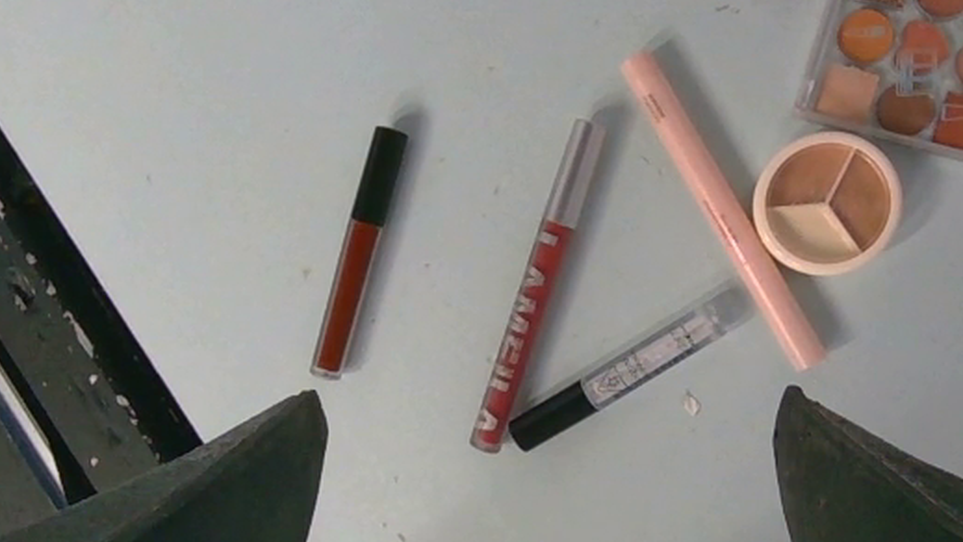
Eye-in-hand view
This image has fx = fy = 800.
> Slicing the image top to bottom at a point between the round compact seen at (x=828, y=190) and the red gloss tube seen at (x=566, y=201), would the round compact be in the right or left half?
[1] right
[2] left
[1]
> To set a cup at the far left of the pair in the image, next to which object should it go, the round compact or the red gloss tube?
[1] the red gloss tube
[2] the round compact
[1]
